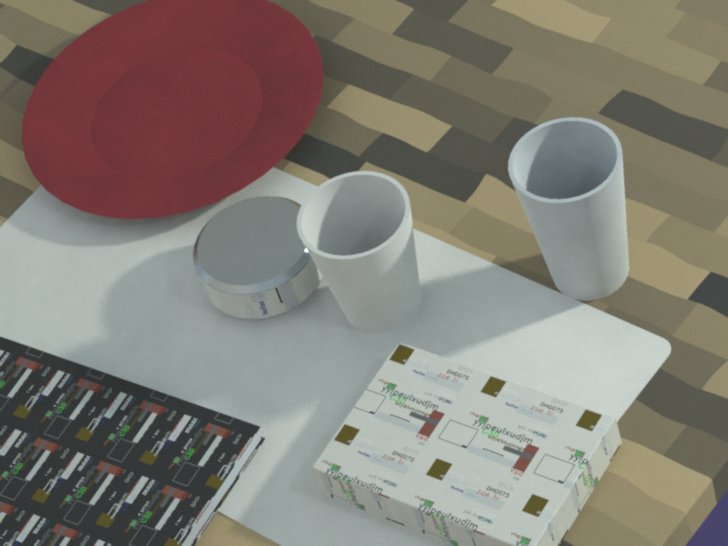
I want to know how far the can at (255, 259) is from the camera.
(a) 0.86 m (b) 0.46 m (c) 1.62 m
Answer: c
I need the actual distance from the box at (466, 453) to the can at (255, 259), not the on-screen one.
(a) 0.76 m (b) 0.41 m (c) 0.22 m (d) 0.12 m
Answer: c
How far away from the viewer does the box at (466, 453) sit?
(a) 2.23 m (b) 3.34 m (c) 1.49 m
Answer: c
Determine whether the point at (224, 263) is positioned at a distance of less than 3 m from the camera.
(a) No (b) Yes
Answer: b
